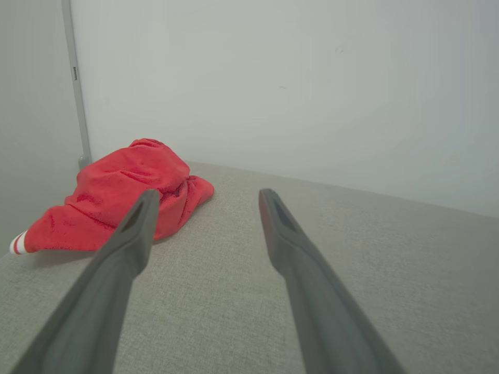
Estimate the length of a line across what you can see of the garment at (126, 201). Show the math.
Real size ≈ 21.2 cm
Opposite edges: (29, 252), (189, 168)
Size in the image = √((189 − 29)² + (252 − 168)²) = 181 px
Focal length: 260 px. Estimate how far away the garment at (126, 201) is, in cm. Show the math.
Distance from the camera = focal length × real size ÷ size in the image = 260 × 21.2 ÷ 181 = 30.5 cm
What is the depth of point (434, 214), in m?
0.409
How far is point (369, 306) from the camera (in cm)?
24.5
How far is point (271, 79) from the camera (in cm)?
62.3
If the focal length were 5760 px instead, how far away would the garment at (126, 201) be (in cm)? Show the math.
Distance from the camera = focal length × real size ÷ size in the image = 5760 × 21.2 ÷ 181 = 674.7 cm
